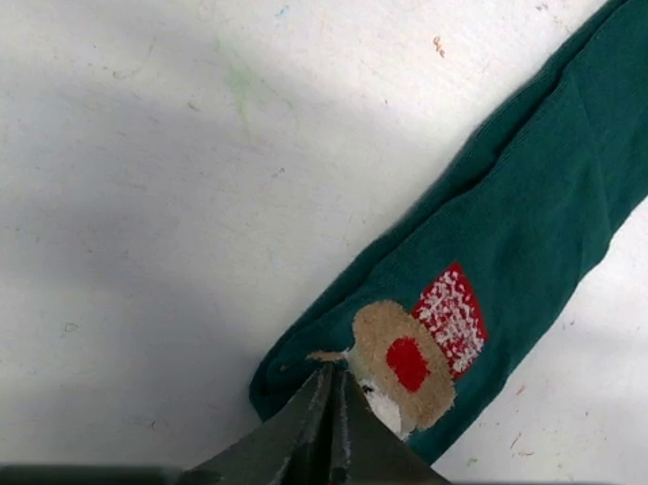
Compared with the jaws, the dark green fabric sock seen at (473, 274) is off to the right.
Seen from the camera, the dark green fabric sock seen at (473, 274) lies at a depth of 175 mm.
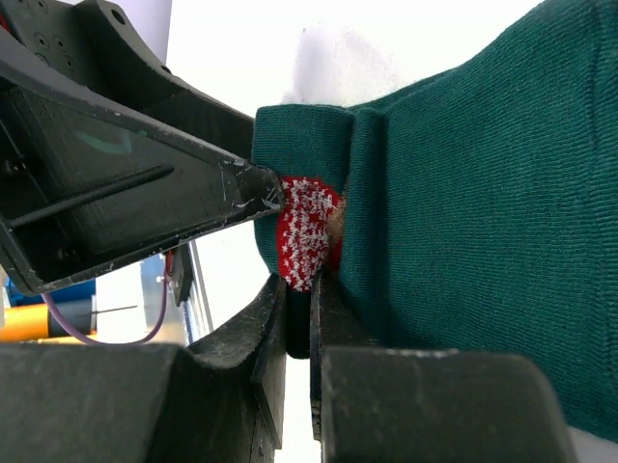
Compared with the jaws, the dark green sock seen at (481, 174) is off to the right.
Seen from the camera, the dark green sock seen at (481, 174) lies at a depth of 94 mm.
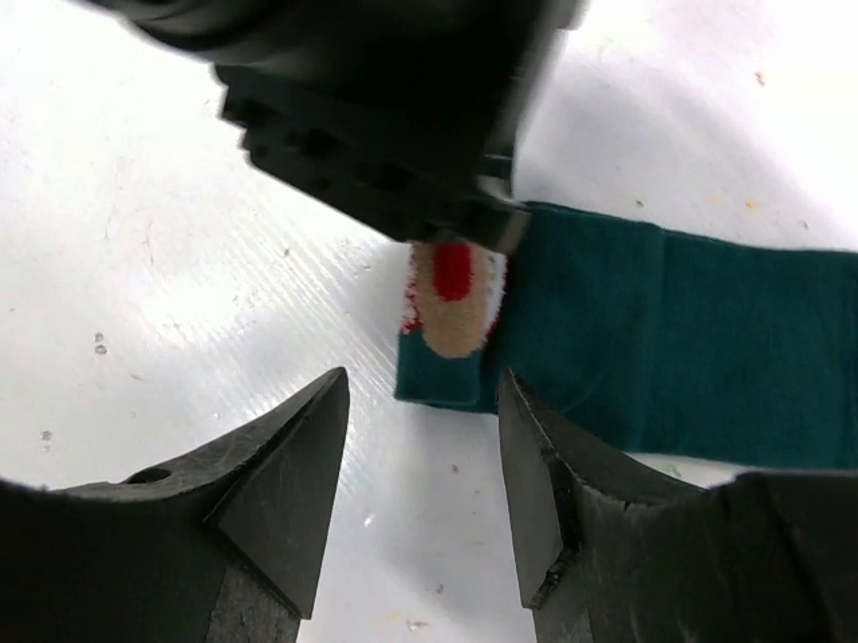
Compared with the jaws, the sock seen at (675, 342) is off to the right.
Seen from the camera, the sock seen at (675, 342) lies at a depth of 196 mm.
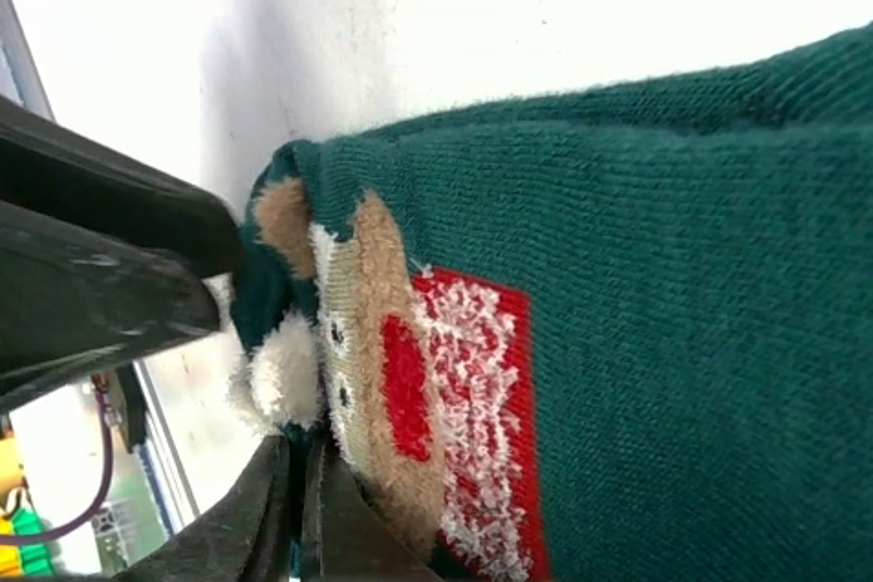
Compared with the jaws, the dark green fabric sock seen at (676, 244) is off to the right.
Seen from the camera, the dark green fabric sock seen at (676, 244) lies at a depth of 58 mm.
